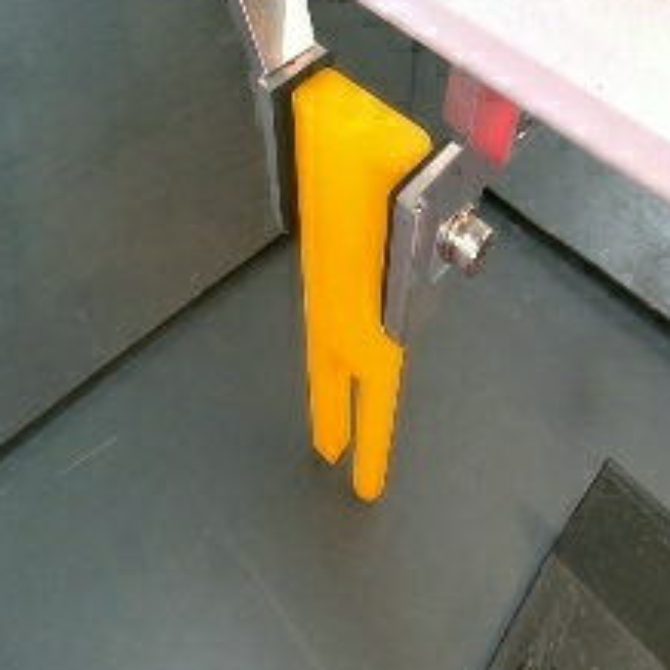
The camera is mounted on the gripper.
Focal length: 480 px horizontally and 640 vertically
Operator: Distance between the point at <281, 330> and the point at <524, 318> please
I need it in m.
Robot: The real-world distance between the point at <281, 330> and the point at <524, 318> is approximately 0.150 m.
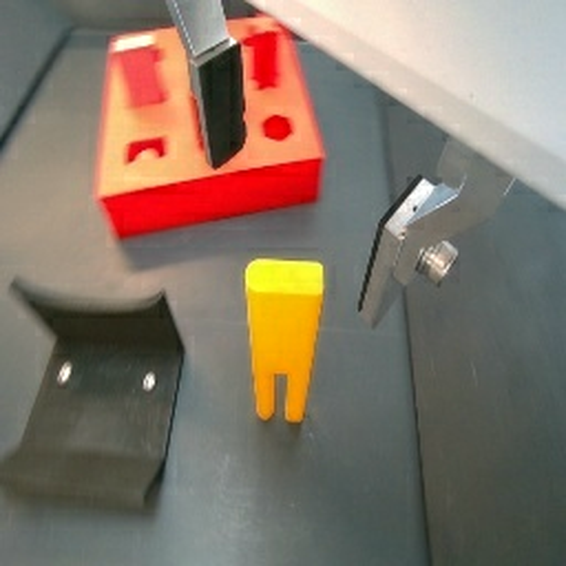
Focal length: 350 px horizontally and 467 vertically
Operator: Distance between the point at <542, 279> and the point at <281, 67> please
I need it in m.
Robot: The real-world distance between the point at <542, 279> and the point at <281, 67> is approximately 0.328 m.
